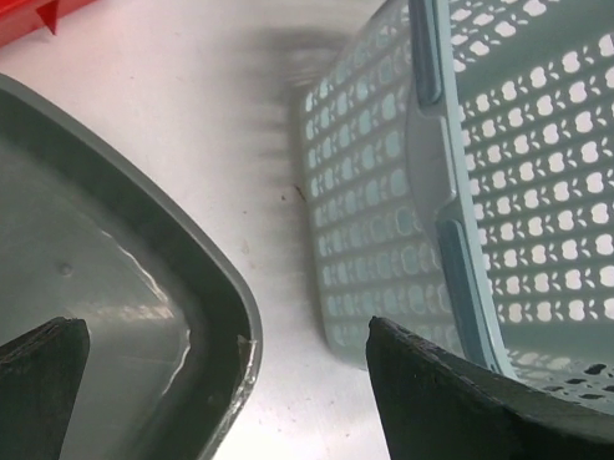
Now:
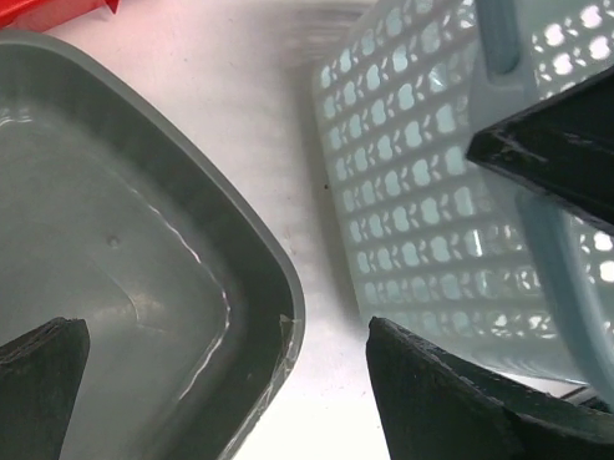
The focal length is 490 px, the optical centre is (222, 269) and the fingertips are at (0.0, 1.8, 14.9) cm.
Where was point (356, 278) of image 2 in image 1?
[322, 292]
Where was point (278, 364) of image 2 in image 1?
[237, 386]
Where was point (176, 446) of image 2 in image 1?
out of view
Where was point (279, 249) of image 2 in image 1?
[232, 270]
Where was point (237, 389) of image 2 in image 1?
[200, 411]
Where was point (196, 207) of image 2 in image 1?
[148, 230]
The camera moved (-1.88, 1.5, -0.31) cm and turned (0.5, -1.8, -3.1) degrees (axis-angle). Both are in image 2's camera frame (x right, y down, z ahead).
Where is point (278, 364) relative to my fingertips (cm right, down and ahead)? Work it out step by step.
Same point in image 1: (237, 386)
Lens distortion: small
Without the rotation = (237, 386) rotated by (-0.5, 1.8, 3.1) degrees = (246, 392)
Parallax in x = 246 - 278 = -32 px
Pixels from centre = 246 - 222 = 24 px
Depth = (focal length * move right - pixels from centre * move ahead) / parallax = (490 * (-1.88) - 24 * (-0.31)) / (-32) = (-921.2 - (-7.44)) / (-32) = -913.76 / (-32) = 28.6 cm
Right of the camera = (x - centre x) * depth / focal length = (278 - 222) * 28.6 / 490 = 3.3 cm
Down from the camera = (y - centre y) * depth / focal length = (364 - 269) * 28.6 / 490 = 5.5 cm
Offset = (right, down, depth) - fingertips = (3.3, 5.5, 28.6) - (0.0, 1.8, 14.9) = (3.3, 3.7, 13.7) cm
Would the fingertips close on that exact spot? no
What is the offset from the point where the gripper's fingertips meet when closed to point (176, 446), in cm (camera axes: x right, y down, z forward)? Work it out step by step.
Same point in image 1: out of view, so can't triangulate
Depth by eye ≈ 30.2 cm
Right of the camera = (x - centre x) * depth / focal length = (176 - 222) * 30.2 / 490 = -2.8 cm
Down from the camera = (y - centre y) * depth / focal length = (446 - 269) * 30.2 / 490 = 10.9 cm
Offset = (right, down, depth) - fingertips = (-2.8, 10.9, 30.2) - (0.0, 1.8, 14.9) = (-2.8, 9.1, 15.3) cm
Would the fingertips close on that exact spot? no
